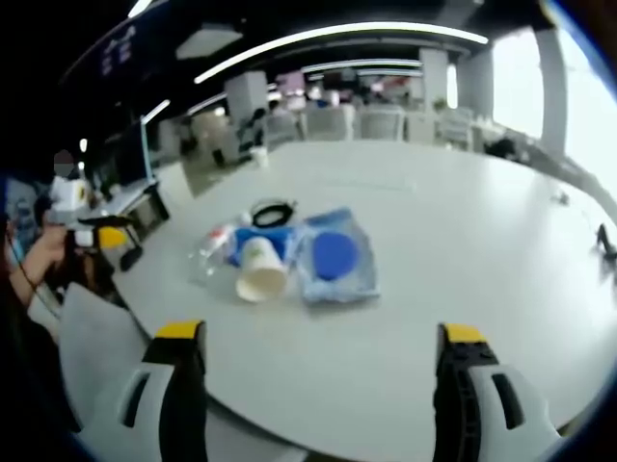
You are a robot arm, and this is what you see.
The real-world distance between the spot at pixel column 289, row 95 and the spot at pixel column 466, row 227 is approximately 361 cm.
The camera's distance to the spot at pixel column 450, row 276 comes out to 27 cm.
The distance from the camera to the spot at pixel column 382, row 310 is 25 cm.
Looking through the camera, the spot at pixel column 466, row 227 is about 36 cm away.
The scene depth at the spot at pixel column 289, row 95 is 294 cm.
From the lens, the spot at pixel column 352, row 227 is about 38 cm away.
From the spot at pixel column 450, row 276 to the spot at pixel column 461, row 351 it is 26 cm.
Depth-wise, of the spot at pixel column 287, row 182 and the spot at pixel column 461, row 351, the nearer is the spot at pixel column 461, row 351.
